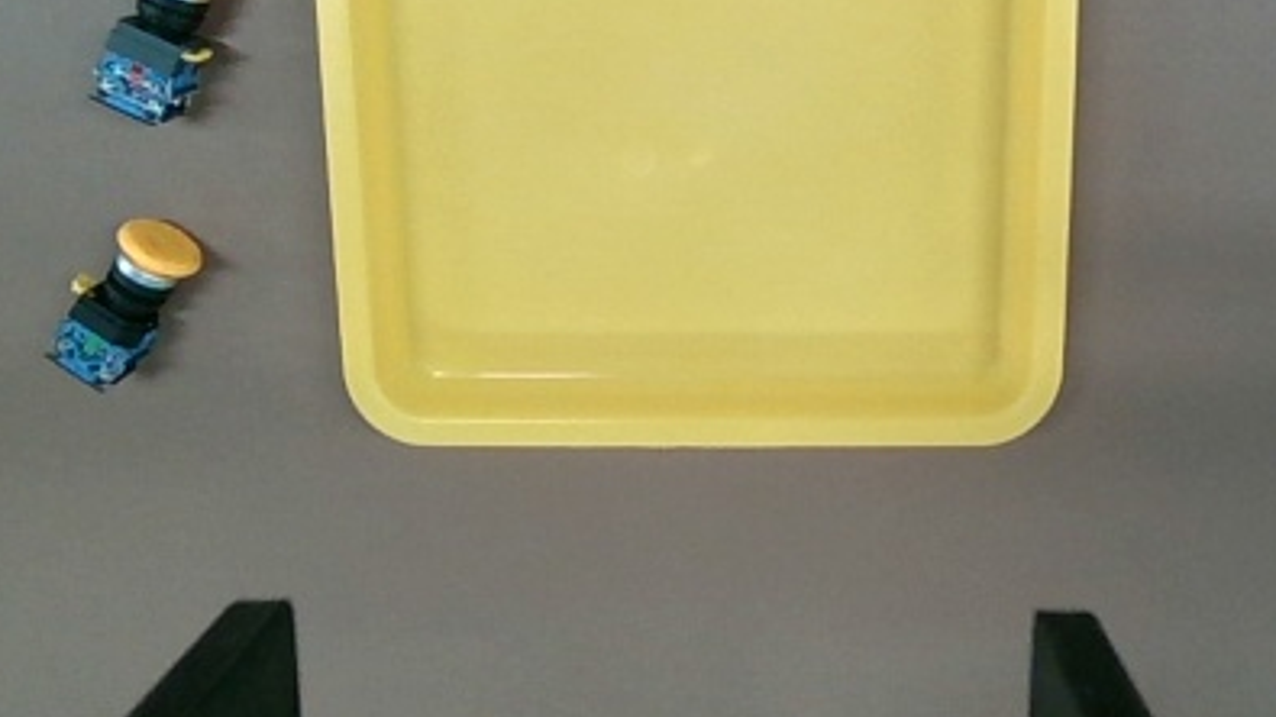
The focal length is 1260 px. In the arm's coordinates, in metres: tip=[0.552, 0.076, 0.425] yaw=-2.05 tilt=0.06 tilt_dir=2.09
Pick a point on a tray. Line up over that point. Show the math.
Tray: pixel (699, 143)
Spot straight below the gripper: (757, 159)
Gap right in the picture ≈ -0.027 m
Gap up in the picture ≈ 0.007 m
Picture right, in the arm's axes = (cos(yaw), sin(yaw)) = (cos(-2.05), sin(-2.05)) = (-0.461, -0.887)
Picture up, in the arm's axes = (-sin(yaw), cos(yaw)) = (0.887, -0.461)
Move = gap right * picture right + gap up * picture up = -0.027 * (-0.461, -0.887) + 0.007 * (0.887, -0.461) = (0.019, 0.021) m
New position = tip + move = (0.552, 0.076) + (0.019, 0.021) = (0.571, 0.097) m
Distance to move = sqrt(0.019^2 + 0.021^2) = 0.028 m
Lined up to begin with (within 0.02 m)? 0.028 >= 0.02, so no
